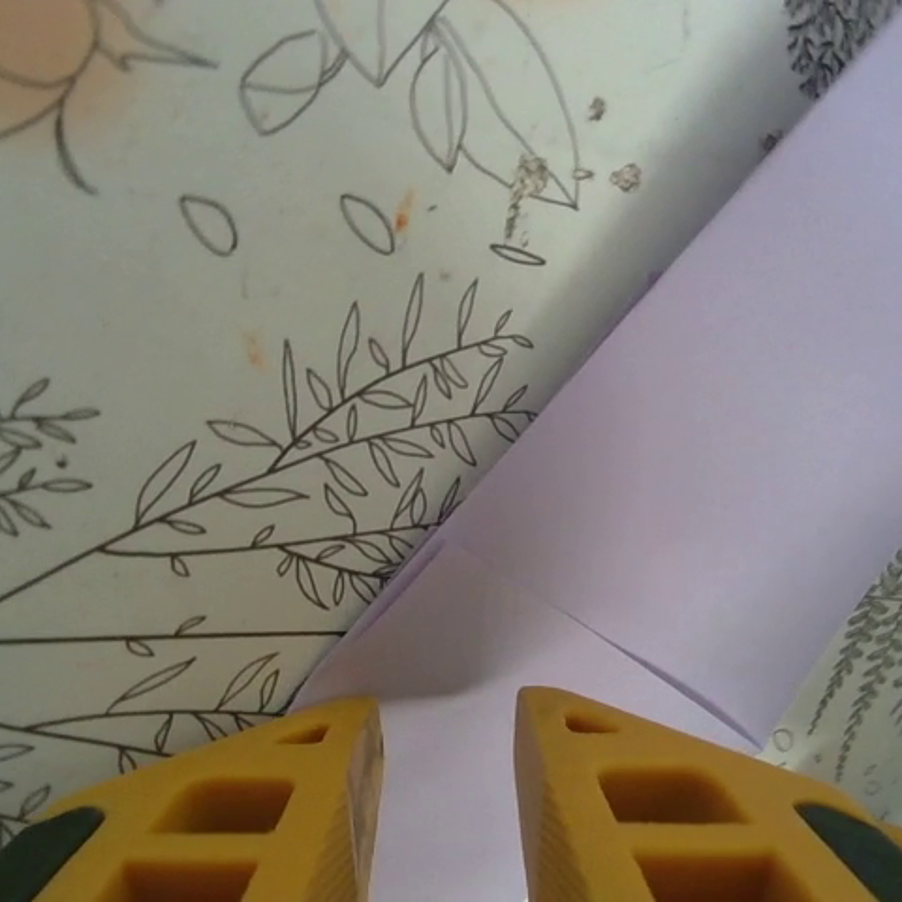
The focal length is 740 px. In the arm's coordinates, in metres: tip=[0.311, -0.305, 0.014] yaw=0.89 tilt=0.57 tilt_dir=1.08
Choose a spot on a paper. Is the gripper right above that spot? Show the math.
Paper: pixel (448, 658)
Going straight down, the gripper lands at: (428, 709)
Gap right in the image ~ 0.004 m
Gap up in the image ~ 0.007 m
Image right, in the arm's axes = (cos(yaw), sin(yaw)) = (cos(0.89), sin(0.89)) = (0.629, 0.777)
Image up, in the arm's axes = (-sin(yaw), cos(yaw)) = (-0.777, 0.629)
Move = gap right * image right + gap up * image up = 0.004 * (0.629, 0.777) + 0.007 * (-0.777, 0.629) = (-0.003, 0.008) m
New position = tip + move = (0.311, -0.305) + (-0.003, 0.008) = (0.308, -0.297) m
Length of the move = sqrt((-0.003)**2 + 0.008**2) = 0.009 m
Lined up (within 0.02 m)? 0.009 < 0.02, so yes
